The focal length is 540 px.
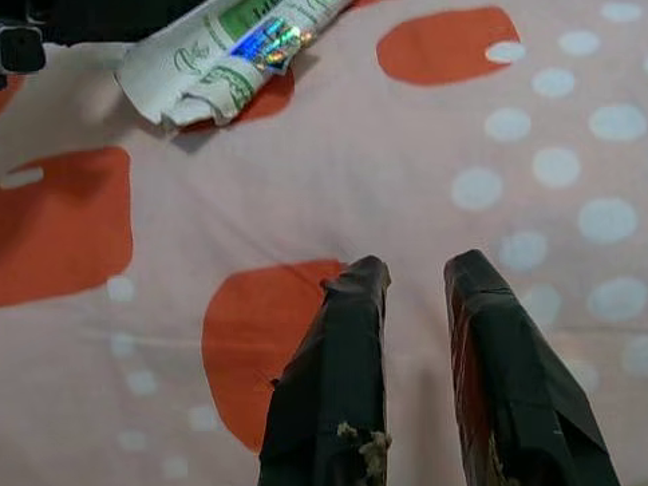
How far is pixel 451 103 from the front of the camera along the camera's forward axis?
172 millimetres

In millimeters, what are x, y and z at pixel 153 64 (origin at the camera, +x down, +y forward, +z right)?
(-63, 190, -60)

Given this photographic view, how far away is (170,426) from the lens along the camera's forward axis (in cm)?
17.9

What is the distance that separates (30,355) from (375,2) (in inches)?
7.04

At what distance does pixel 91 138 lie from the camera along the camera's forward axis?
197 mm

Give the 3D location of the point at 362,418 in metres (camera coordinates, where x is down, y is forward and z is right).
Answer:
(0.021, 0.065, 0.005)

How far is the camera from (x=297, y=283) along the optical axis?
6.59 inches

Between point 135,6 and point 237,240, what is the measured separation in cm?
9.3

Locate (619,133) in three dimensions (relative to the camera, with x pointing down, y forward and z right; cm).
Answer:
(-3.3, 15.6, 9.0)

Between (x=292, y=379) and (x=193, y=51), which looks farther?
(x=193, y=51)

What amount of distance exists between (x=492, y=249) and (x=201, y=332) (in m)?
0.093

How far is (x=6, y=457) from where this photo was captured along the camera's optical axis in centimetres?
18.2

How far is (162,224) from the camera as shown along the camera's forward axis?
17.7 cm

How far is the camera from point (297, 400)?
2.78 inches

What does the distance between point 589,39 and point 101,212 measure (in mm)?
174

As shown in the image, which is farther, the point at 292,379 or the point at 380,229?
the point at 380,229

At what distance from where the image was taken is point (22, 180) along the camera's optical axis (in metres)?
0.196

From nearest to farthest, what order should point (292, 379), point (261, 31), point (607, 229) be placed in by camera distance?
point (292, 379) < point (607, 229) < point (261, 31)

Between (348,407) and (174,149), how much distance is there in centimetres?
14.1

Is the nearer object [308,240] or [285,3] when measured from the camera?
[308,240]

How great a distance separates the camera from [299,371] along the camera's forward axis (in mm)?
75

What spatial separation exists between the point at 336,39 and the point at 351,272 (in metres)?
0.132

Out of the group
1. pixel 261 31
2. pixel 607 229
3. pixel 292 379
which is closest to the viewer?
pixel 292 379
